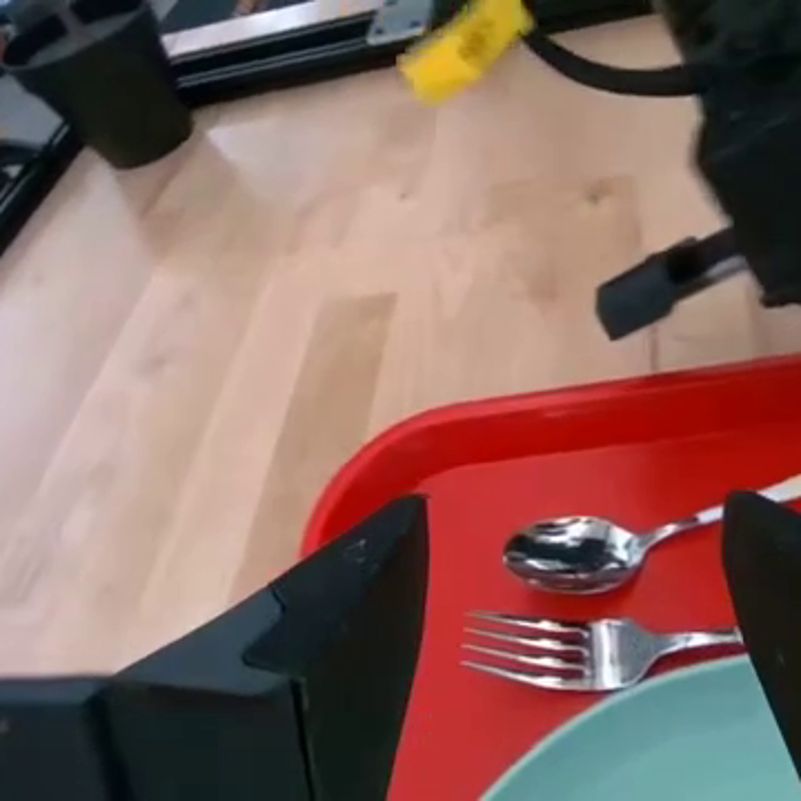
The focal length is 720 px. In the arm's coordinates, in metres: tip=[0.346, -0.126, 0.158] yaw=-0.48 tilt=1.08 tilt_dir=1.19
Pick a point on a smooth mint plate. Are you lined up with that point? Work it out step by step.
Smooth mint plate: pixel (684, 746)
Going straight down, the gripper lands at: (633, 784)
Offset right in the picture ~ 0.016 m
Offset up in the picture ~ 0.010 m
Picture right, in the arm's axes = (cos(yaw), sin(yaw)) = (cos(-0.48), sin(-0.48)) = (0.887, -0.462)
Picture up, in the arm's axes = (-sin(yaw), cos(yaw)) = (0.462, 0.887)
Move = offset right * picture right + offset up * picture up = 0.016 * (0.887, -0.462) + 0.010 * (0.462, 0.887) = (0.019, 0.001) m
Goal = tip + move = (0.346, -0.126) + (0.019, 0.001) = (0.365, -0.125) m
Length of the move = sqrt(0.019**2 + 0.001**2) = 0.019 m
Lined up (within 0.02 m)? 0.019 < 0.02, so yes
